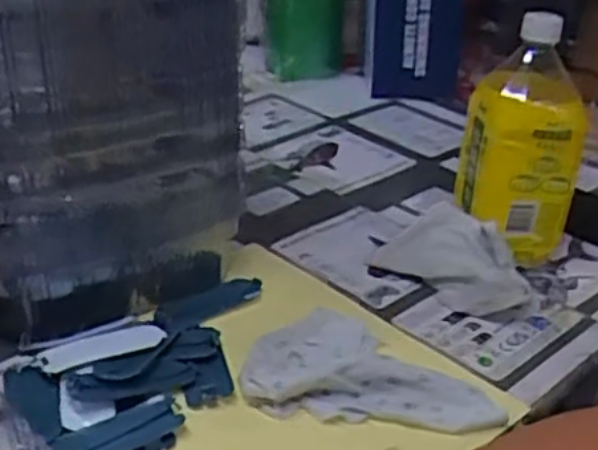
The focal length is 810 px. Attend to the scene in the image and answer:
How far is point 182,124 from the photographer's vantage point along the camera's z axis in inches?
21.83

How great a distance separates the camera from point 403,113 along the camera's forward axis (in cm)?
100.2

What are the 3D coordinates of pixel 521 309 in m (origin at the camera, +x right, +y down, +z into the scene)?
(0.173, 0.066, 0.622)

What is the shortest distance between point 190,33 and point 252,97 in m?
0.514

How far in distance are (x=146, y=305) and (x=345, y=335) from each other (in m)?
0.153

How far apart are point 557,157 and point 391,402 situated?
0.253 metres

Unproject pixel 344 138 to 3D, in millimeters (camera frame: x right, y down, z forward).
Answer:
(51, -98, 927)

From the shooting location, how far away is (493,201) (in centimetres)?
66.0

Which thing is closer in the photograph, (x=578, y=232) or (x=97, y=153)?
(x=97, y=153)

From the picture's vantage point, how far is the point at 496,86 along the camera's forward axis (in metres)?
0.657

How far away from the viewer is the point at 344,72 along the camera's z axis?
1.119m

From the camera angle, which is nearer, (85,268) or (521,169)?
(85,268)

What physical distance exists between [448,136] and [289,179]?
220 millimetres

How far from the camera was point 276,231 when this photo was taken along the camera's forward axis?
738 millimetres

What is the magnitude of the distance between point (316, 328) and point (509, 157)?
20.6 cm

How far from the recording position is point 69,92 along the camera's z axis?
0.501m

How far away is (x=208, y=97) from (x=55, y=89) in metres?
0.107

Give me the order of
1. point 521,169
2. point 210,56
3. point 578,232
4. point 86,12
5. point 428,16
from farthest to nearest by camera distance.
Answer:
point 428,16, point 578,232, point 521,169, point 210,56, point 86,12

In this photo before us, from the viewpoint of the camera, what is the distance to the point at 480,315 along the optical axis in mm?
621

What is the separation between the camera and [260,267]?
66.5 cm

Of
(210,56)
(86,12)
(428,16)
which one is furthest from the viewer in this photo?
(428,16)

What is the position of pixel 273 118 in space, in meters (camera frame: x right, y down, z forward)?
(-0.030, -0.127, 0.981)

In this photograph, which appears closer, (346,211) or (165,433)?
(165,433)
